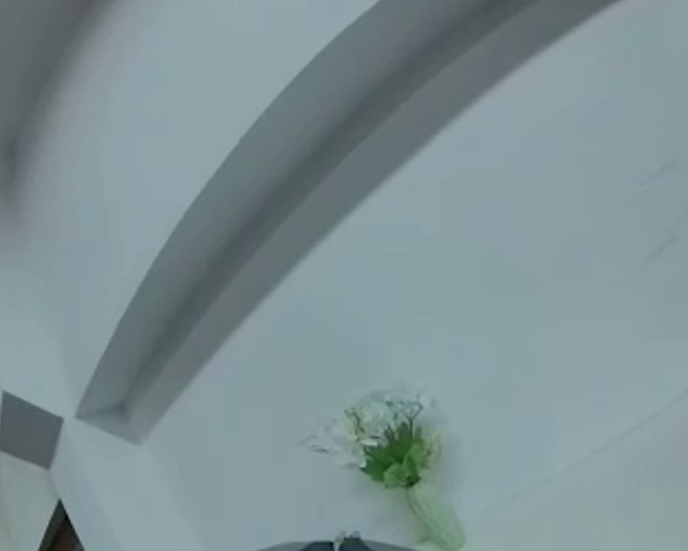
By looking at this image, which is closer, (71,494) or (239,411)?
(239,411)

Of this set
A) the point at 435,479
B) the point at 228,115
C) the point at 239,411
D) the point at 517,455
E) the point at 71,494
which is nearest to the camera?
the point at 517,455

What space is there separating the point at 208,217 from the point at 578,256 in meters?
0.651

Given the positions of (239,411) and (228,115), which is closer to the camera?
(228,115)

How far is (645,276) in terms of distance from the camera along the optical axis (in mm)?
407

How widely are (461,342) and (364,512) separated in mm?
376

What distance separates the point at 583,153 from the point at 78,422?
1373mm

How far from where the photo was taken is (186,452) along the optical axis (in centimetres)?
76.1

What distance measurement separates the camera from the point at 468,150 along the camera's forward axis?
560mm

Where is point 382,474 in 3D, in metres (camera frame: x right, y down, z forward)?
(0.056, 0.275, 0.404)

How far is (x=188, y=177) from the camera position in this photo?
0.615m

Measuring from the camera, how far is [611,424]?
0.384 m

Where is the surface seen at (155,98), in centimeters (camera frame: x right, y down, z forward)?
(-42.9, -44.0, 72.7)

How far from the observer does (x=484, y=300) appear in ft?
1.663

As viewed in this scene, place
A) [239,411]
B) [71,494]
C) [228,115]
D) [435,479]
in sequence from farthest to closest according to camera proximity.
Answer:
[71,494]
[239,411]
[228,115]
[435,479]

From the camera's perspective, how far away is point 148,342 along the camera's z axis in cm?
81.6

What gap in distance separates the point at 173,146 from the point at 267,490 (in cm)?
76.9

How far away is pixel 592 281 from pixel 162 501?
119.3 centimetres

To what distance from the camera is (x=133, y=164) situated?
72.4cm

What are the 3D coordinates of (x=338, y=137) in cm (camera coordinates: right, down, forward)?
(-1.1, -27.7, 68.0)

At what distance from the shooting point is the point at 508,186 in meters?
0.522

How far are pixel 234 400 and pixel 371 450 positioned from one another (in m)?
0.415

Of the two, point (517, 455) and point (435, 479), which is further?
point (435, 479)
